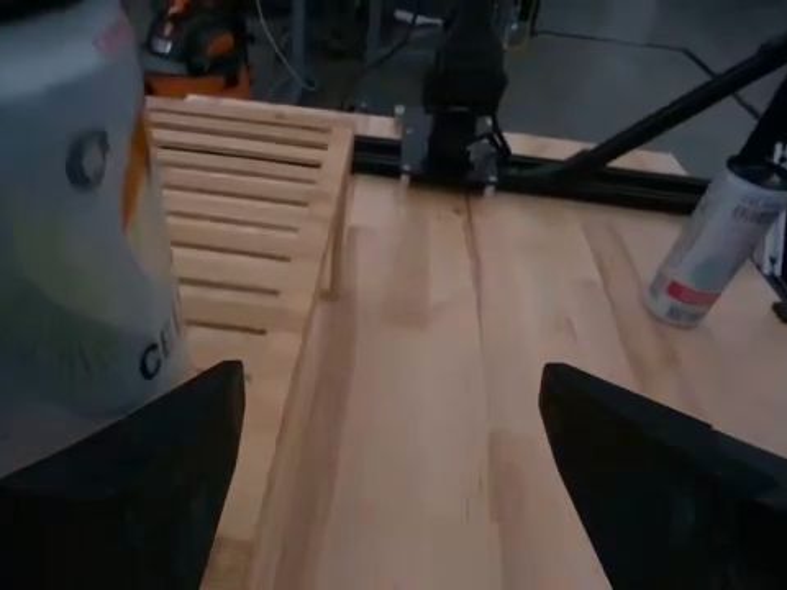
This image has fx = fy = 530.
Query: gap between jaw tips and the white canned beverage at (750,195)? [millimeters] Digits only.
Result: 444
